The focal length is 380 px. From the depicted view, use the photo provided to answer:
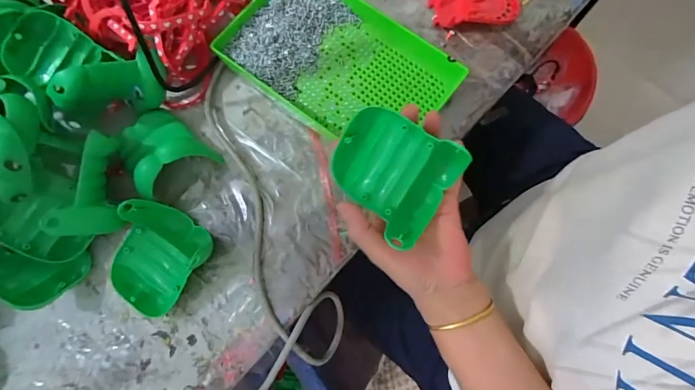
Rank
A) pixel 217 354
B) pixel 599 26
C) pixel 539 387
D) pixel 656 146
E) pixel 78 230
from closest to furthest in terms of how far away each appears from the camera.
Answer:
pixel 656 146, pixel 539 387, pixel 78 230, pixel 217 354, pixel 599 26

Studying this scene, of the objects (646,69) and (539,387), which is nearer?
(539,387)

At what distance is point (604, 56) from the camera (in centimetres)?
120.2

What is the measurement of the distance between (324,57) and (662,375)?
392 mm

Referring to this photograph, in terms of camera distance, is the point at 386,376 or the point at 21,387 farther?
the point at 386,376

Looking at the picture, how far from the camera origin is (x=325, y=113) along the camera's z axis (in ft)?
1.37

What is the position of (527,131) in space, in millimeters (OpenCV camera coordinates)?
(282, -100, 595)

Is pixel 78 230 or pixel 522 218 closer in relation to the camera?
pixel 78 230

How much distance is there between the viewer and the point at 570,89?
2.905ft

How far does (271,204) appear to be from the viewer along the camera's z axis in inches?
15.83

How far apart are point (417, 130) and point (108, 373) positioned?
0.37 m

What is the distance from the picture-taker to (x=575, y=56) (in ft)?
2.95

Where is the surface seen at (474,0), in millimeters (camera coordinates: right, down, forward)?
(149, -227, 443)

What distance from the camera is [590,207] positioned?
0.28m

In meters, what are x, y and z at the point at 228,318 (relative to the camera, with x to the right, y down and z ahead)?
(-0.121, 0.125, 0.384)

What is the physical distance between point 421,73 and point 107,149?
331 mm

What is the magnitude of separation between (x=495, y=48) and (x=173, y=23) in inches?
13.94

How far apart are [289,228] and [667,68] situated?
1.36m

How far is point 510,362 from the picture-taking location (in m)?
0.29

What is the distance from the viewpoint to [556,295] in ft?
0.90

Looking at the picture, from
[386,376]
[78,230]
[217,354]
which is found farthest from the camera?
[386,376]

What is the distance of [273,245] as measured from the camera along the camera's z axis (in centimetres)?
39.7

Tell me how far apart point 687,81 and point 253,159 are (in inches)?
55.03
